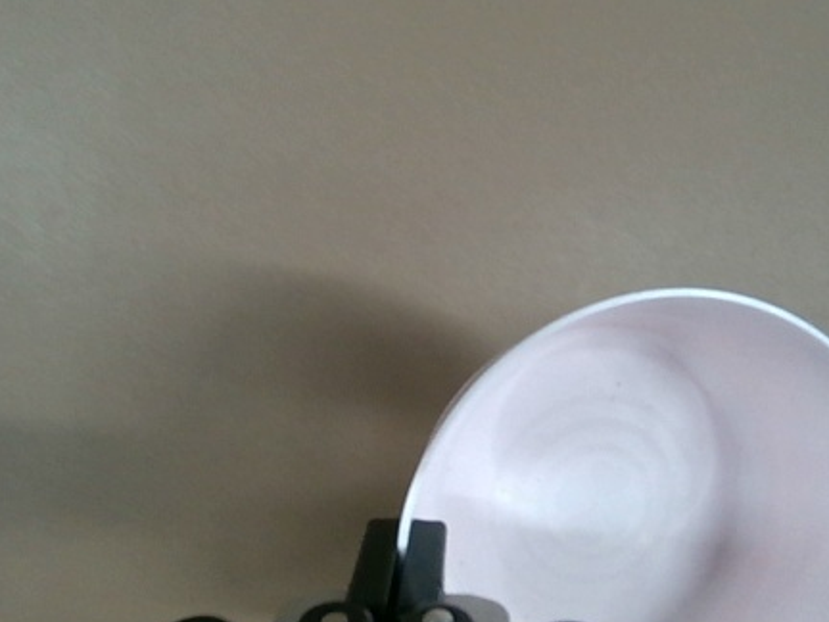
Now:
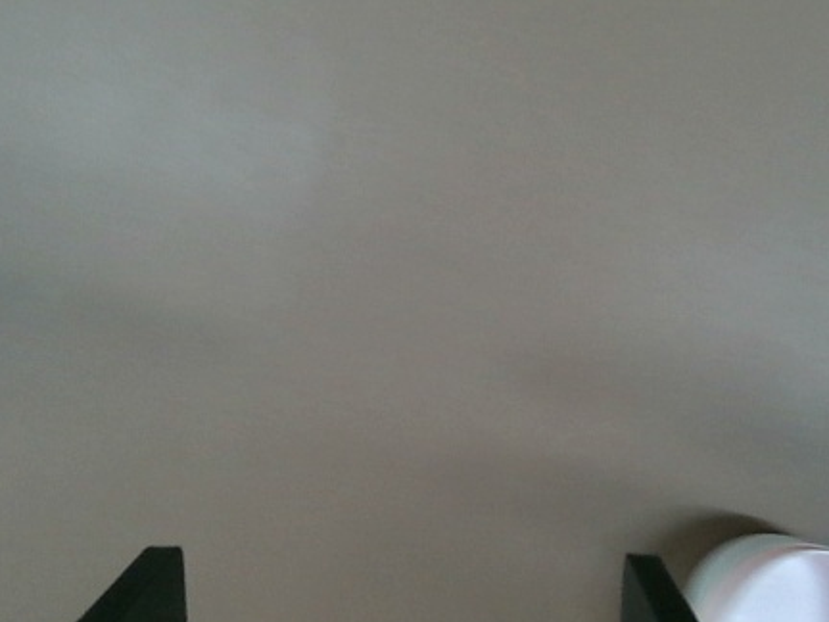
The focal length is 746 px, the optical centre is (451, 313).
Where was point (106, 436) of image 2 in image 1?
out of view
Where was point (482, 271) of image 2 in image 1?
[441, 220]
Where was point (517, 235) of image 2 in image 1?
[491, 154]
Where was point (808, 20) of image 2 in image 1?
out of view
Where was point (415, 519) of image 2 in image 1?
out of view
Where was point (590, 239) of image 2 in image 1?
[605, 153]
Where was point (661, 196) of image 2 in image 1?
[702, 80]
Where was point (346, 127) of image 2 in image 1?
out of view
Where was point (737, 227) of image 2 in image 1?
[810, 122]
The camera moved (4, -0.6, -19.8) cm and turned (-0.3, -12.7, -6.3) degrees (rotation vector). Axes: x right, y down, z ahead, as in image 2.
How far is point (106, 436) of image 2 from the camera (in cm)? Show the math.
Match in image 1: out of view, so can't triangulate
Depth ~ 46.6 cm
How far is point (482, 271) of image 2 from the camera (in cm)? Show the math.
Match in image 1: (441, 220)
Lens distortion: small
Without the rotation = (441, 220) rotated by (0.3, 12.7, 6.3) degrees = (619, 223)
Parallax in x = 619 - 482 = 137 px
Pixels from centre = 619 - 451 = 168 px
Depth = (focal length * move right - pixels from centre * move ahead) / parallax = (746 * 4 - 168 * (-19.8)) / 137 = (2984 - (-3326.4)) / 137 = 6310.4 / 137 = 46.1 cm
